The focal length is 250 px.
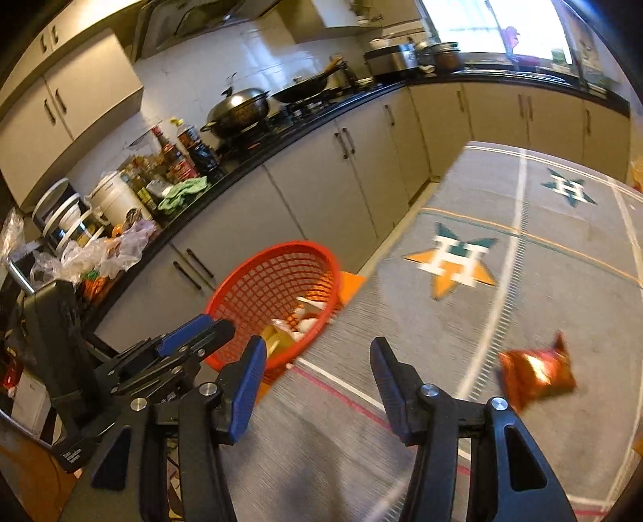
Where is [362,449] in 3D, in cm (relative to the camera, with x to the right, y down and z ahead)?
(3.3, 12.5, 14.7)

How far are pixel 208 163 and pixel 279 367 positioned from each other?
0.867 meters

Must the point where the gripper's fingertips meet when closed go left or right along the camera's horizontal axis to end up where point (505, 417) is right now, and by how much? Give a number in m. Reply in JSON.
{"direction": "right", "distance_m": 0.062}

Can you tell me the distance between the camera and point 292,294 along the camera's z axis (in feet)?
1.354

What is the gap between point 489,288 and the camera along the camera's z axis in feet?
0.622

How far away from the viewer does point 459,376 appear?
156 millimetres

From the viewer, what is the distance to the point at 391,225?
136.8 centimetres

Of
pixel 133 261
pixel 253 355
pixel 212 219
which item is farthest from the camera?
pixel 212 219

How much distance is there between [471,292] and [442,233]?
89mm

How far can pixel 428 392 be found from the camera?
0.073m

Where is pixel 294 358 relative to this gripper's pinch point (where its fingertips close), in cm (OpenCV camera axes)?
(-2.3, 3.9, 9.3)

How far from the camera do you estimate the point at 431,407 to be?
0.219 ft

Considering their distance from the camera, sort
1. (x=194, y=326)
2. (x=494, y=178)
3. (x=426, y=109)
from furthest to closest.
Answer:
(x=426, y=109), (x=494, y=178), (x=194, y=326)

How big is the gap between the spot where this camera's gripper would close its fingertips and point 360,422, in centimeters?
8.6

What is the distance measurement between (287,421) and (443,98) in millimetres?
1615

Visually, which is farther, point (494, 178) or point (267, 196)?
point (267, 196)

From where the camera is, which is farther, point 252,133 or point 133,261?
point 252,133

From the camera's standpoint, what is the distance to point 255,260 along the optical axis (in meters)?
0.374

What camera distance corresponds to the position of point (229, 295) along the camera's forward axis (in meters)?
0.365

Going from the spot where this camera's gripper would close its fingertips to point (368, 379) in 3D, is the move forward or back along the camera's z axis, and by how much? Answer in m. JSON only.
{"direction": "forward", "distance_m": 0.054}

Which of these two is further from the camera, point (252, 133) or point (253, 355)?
point (252, 133)

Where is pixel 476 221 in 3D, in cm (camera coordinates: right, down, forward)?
(19.2, -6.7, 24.7)

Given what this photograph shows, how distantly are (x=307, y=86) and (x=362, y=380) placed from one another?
125.4 cm

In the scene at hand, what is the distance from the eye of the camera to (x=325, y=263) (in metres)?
0.308

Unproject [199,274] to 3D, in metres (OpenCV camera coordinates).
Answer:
(-0.370, -0.011, 0.712)

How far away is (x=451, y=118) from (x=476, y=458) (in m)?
1.622

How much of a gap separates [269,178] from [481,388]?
31.93 inches
